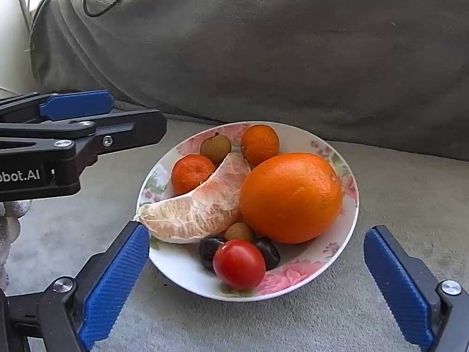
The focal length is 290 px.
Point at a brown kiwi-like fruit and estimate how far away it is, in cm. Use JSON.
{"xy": [241, 231], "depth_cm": 20.3}
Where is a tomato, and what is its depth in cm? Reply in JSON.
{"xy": [238, 260], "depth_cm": 15.8}
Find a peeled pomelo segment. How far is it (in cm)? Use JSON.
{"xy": [199, 214], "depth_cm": 20.3}
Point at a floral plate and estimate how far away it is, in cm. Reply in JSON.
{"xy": [303, 262], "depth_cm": 18.2}
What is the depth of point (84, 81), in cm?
39.5
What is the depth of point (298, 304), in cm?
17.7
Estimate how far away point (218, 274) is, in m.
0.161
